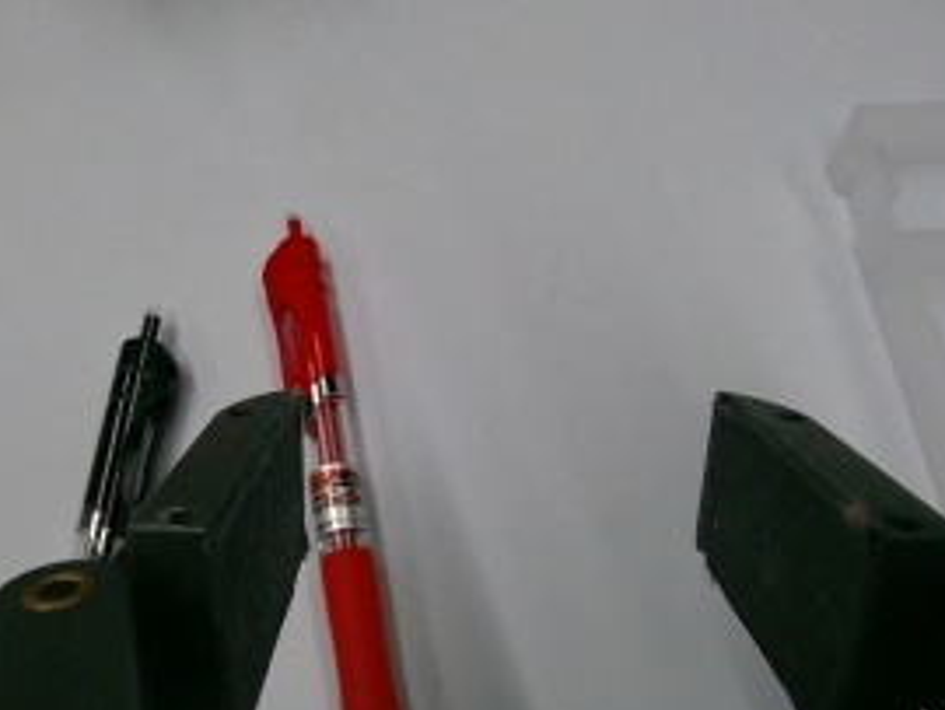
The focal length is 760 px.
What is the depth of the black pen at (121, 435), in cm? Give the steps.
Physical span ~ 1.4 cm
Edges: (99, 430), (160, 445)
Span in pixels = sqrt((160 - 99)**2 + (445 - 430)**2) = 63 px
Depth = focal length * physical span / span in pixels = 760 * 1.4 / 63 = 16.9 cm
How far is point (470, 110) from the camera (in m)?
0.231
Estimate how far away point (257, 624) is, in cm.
8.1
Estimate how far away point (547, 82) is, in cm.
23.6
